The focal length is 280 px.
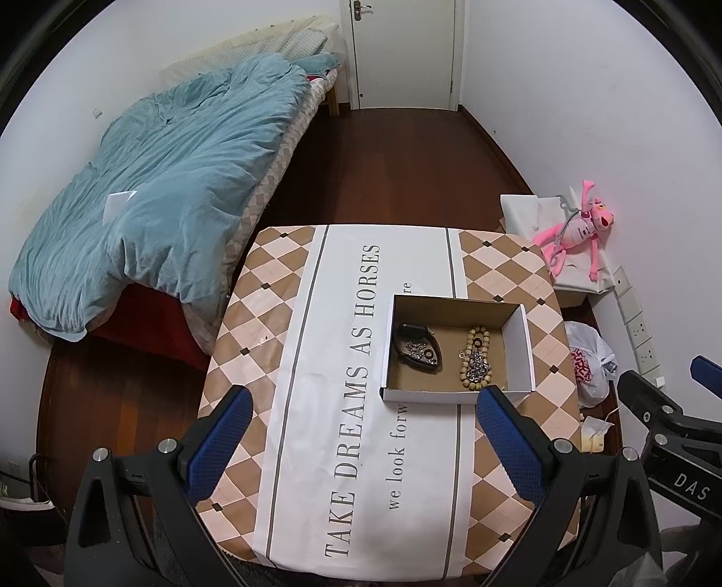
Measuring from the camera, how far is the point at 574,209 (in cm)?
71.6

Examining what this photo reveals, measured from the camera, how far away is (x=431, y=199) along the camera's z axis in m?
1.245

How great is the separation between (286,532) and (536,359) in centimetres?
42.5

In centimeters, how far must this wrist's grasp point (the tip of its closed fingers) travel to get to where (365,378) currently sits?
24.1

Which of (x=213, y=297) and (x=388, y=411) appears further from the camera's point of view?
(x=213, y=297)

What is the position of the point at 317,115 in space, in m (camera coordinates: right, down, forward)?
(-0.388, -1.632, 1.939)

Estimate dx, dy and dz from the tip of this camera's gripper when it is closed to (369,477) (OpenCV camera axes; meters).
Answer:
(0.009, 0.174, 0.164)

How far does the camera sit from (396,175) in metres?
1.360

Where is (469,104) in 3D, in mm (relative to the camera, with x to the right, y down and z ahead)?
(863, -1624, 1664)

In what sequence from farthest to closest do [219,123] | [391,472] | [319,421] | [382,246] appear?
1. [219,123]
2. [382,246]
3. [319,421]
4. [391,472]

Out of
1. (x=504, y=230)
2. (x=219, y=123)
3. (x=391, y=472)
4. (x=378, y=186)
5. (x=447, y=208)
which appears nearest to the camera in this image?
(x=391, y=472)

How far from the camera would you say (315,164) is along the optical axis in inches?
57.79

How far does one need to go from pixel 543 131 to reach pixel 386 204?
0.872m

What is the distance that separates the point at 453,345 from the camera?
0.378 metres

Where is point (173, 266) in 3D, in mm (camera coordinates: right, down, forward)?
(-314, -67, 381)

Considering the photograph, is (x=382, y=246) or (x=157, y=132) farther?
(x=157, y=132)

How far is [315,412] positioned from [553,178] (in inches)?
50.82

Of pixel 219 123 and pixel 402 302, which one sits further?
pixel 219 123

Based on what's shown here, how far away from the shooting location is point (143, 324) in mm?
523

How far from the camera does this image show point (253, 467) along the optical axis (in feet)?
0.991

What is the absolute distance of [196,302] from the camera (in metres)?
0.416

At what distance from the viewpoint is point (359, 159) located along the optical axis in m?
1.467

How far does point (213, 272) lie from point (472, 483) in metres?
0.511

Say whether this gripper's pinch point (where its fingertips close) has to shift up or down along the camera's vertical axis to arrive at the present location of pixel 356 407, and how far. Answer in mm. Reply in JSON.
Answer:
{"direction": "down", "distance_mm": 95}

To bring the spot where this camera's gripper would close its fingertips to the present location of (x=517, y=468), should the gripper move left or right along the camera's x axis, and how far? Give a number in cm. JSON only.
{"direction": "right", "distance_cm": 5.1}

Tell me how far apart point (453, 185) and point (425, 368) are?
125.3 centimetres

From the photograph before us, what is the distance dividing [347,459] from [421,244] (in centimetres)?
36.8
